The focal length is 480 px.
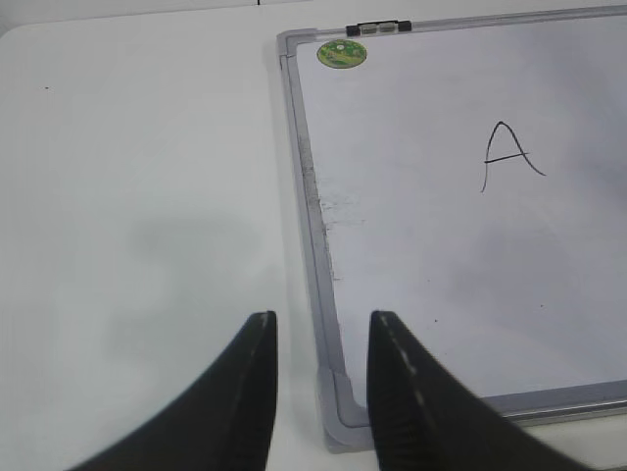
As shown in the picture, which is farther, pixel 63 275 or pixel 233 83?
pixel 233 83

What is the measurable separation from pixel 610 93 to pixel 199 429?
542 mm

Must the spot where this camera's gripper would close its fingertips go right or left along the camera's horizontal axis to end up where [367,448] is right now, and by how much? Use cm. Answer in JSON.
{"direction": "right", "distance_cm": 3.0}

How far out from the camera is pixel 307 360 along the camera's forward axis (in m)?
0.320

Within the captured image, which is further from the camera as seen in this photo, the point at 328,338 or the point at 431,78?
the point at 431,78

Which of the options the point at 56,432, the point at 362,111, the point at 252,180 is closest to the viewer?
the point at 56,432

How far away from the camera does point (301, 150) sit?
0.444 m

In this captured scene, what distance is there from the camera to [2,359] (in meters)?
0.325

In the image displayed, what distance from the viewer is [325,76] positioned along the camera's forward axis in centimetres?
51.3

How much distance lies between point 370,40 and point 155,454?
549mm

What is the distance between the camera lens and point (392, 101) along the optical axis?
1.589 ft

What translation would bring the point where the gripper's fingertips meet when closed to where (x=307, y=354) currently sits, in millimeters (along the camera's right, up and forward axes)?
(-7, -59, 202)

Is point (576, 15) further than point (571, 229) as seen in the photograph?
Yes

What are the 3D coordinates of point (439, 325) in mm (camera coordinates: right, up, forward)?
(86, -73, 332)

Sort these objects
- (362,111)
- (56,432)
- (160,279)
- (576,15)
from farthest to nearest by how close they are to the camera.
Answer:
(576,15) > (362,111) > (160,279) > (56,432)

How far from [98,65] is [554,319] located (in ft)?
1.667

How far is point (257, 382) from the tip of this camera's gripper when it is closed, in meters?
0.034

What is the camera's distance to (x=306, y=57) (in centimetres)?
53.4

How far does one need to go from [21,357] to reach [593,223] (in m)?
0.430

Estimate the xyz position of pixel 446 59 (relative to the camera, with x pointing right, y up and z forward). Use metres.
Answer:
(0.144, 0.173, 0.526)

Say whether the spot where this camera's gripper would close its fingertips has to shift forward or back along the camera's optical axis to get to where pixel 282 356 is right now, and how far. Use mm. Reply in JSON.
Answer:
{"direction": "forward", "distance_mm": 202}

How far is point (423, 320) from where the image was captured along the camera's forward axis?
33.5 cm

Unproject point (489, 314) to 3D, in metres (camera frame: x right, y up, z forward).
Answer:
(0.122, -0.066, 0.336)

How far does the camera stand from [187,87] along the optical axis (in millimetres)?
508

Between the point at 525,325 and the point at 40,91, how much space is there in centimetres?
50.7

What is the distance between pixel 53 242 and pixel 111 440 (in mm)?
170

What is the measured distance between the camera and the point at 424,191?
408mm
